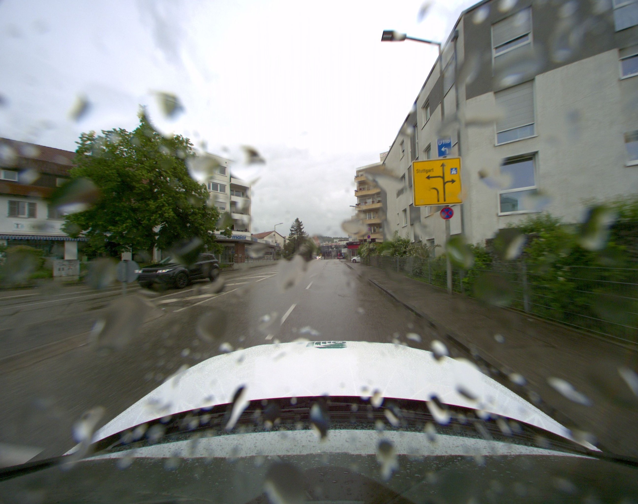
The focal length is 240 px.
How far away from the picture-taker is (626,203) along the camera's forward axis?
3835 millimetres

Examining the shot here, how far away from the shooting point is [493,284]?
6.91 meters

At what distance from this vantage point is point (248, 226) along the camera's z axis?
40036 mm

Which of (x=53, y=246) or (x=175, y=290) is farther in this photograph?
(x=53, y=246)

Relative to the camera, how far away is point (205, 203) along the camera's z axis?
21.4m

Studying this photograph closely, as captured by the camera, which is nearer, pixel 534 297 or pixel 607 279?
pixel 607 279

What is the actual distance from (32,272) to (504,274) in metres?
25.1

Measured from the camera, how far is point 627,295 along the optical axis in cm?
364

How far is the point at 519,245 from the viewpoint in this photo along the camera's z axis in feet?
19.7

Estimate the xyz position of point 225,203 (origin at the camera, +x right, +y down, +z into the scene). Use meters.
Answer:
(-15.09, -7.25, 36.92)

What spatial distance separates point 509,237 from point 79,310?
11893mm

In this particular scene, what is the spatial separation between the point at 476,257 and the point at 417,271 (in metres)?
6.03

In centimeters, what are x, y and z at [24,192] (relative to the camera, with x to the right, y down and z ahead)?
(-2587, -497, 2067)

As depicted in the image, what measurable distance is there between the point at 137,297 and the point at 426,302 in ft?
32.0

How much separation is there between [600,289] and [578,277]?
0.37 m

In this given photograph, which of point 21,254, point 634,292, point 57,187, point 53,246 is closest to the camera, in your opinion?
point 634,292

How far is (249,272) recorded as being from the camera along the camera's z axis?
1948cm

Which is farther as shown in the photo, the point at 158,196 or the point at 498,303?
the point at 158,196

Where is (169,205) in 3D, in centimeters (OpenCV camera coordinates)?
(-1219, -350, 1897)

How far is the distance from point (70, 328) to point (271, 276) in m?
10.9

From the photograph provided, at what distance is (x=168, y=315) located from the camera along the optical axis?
5910mm

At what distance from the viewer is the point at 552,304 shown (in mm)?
4471

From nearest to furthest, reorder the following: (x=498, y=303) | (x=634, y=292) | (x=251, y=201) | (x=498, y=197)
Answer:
(x=634, y=292)
(x=498, y=303)
(x=498, y=197)
(x=251, y=201)
